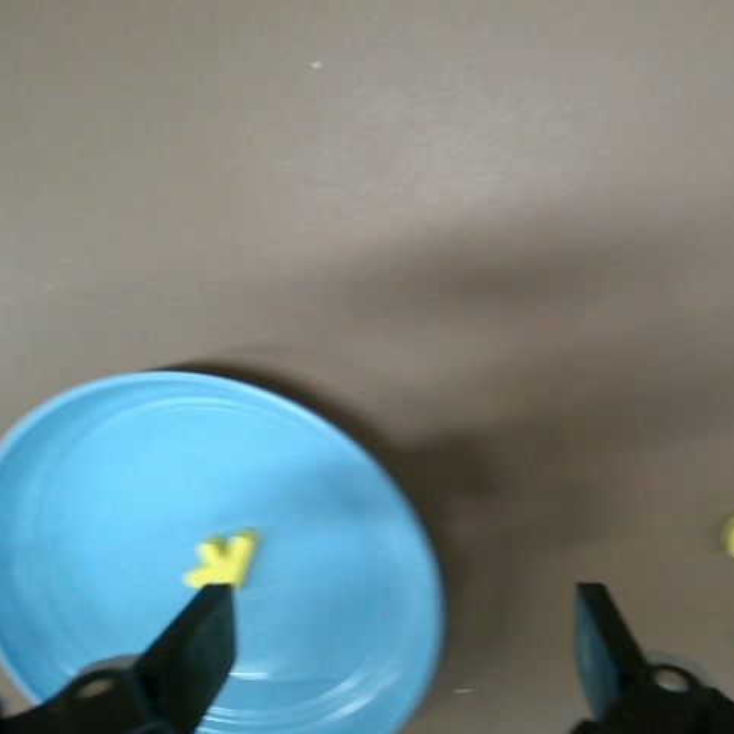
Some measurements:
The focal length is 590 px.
State the lateral offset of the blue plate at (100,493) with respect to the gripper tips.
(A) left: 5.3 inches (B) right: 5.3 inches

A

how far forward must the claw go to be level with the blue plate
(A) 30.8 inches (B) 6.9 inches (C) 3.3 inches (D) 14.6 inches

C

How far up or down in the gripper frame must the TCP shift to be aligned with the blue plate?

up: 0.2 inches

